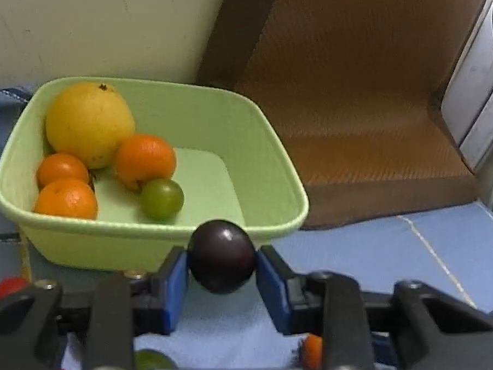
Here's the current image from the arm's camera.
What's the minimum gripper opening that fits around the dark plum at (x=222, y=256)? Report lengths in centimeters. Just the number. 2.5
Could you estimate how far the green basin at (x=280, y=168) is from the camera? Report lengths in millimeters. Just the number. 263
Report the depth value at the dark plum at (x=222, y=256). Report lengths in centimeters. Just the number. 14.0
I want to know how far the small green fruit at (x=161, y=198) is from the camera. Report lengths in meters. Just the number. 0.248
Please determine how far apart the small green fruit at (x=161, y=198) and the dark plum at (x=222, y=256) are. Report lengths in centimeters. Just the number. 11.5
